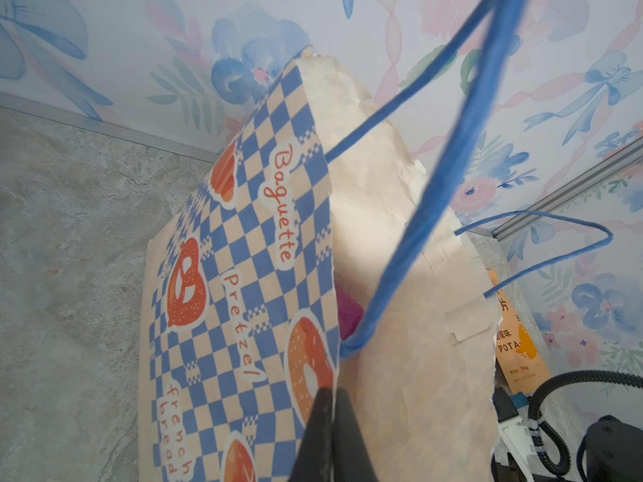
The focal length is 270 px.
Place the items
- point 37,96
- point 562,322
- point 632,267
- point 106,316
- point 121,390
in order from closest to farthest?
point 121,390, point 106,316, point 37,96, point 632,267, point 562,322

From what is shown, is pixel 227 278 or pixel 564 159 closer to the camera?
pixel 227 278

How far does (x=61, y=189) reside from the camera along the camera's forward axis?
34.0 cm

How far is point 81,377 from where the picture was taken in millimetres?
267

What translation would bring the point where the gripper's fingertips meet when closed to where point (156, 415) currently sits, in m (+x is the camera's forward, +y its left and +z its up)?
(0.112, 0.128, -0.070)

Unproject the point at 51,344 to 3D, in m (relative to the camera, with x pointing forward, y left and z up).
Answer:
(0.270, 0.256, -0.092)

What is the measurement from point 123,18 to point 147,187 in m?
0.183

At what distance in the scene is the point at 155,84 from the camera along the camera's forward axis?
1.295 ft

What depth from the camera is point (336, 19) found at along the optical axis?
0.348 meters

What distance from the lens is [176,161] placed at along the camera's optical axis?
423mm

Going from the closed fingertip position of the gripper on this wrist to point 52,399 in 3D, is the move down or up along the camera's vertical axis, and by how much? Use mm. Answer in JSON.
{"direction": "down", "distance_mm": 81}

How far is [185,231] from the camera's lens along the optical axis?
0.208 meters

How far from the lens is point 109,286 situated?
31.2 cm

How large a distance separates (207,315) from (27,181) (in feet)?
1.058

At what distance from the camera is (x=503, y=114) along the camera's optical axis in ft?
1.657

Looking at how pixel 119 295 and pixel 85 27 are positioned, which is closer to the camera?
pixel 119 295

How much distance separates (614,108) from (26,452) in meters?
0.973

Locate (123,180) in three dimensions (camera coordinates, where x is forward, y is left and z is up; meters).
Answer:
(0.376, 0.262, 0.074)

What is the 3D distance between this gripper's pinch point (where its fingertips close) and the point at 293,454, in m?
0.030

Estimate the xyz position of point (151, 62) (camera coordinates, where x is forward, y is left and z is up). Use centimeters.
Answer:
(37.3, 22.2, 22.0)

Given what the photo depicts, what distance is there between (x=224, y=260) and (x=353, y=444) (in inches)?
4.94

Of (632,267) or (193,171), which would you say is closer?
(193,171)

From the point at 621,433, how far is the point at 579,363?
1.829 ft

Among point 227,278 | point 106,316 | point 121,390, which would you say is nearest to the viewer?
point 227,278

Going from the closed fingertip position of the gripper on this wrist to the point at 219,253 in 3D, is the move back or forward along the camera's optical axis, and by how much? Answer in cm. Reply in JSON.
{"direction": "forward", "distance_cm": 7.7}

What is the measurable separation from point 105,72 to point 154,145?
9.5cm

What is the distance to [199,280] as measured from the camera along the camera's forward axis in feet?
0.607
